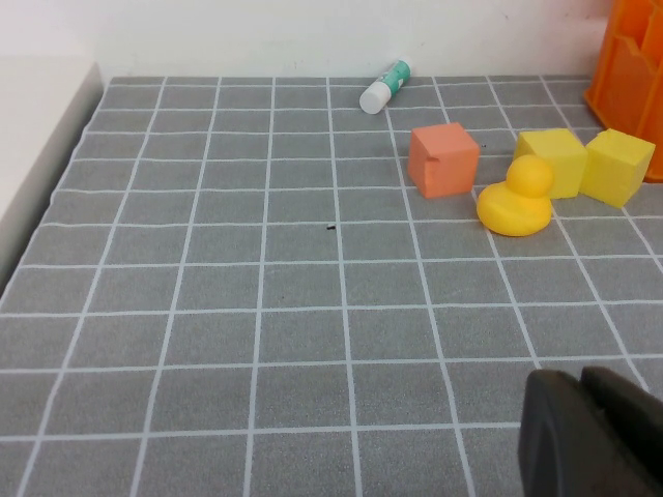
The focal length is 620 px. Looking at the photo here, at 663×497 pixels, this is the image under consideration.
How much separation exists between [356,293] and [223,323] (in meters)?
0.081

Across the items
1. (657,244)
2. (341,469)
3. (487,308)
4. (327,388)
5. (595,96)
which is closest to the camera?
(341,469)

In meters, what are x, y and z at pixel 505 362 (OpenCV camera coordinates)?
(0.095, 0.057, 0.335)

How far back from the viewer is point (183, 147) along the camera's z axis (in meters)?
0.500

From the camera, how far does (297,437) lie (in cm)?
30.2

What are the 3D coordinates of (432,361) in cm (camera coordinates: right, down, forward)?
(5.6, 5.6, 33.6)

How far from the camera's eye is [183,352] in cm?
34.3

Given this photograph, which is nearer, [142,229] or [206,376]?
[206,376]

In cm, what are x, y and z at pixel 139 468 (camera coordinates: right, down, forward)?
(-8.7, 9.8, 29.1)

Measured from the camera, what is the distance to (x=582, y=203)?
438mm

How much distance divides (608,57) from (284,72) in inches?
10.99

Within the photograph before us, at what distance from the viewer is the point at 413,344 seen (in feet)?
1.133

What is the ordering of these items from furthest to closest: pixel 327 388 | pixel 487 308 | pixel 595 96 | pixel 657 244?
pixel 595 96 > pixel 657 244 > pixel 487 308 > pixel 327 388

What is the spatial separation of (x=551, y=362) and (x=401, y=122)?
10.32 inches

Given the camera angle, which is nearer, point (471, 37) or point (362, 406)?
point (362, 406)

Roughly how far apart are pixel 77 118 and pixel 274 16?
19.2cm

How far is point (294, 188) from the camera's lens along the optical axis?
45.6 centimetres

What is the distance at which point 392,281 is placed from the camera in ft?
1.256

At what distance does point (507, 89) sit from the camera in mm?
567

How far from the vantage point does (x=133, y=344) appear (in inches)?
13.67

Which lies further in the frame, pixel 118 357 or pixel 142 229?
pixel 142 229

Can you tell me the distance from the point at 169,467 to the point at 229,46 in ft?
1.336

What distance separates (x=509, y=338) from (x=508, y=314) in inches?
0.72
